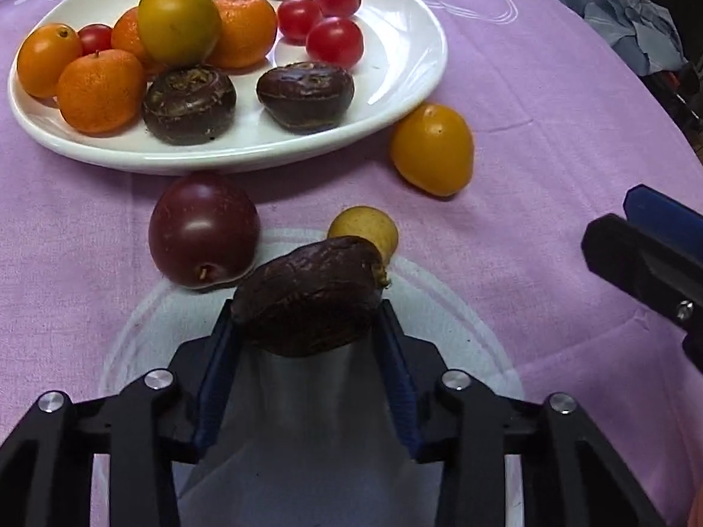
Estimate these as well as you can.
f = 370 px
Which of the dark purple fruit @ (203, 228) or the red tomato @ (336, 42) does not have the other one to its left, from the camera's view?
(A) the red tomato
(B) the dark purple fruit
(B) the dark purple fruit
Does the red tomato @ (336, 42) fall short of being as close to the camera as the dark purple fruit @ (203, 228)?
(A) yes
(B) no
(A) yes
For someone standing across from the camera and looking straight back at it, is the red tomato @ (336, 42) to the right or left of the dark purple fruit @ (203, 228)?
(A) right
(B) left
(B) left
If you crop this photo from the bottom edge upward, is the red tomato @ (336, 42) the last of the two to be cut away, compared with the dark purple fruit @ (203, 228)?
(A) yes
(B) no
(A) yes
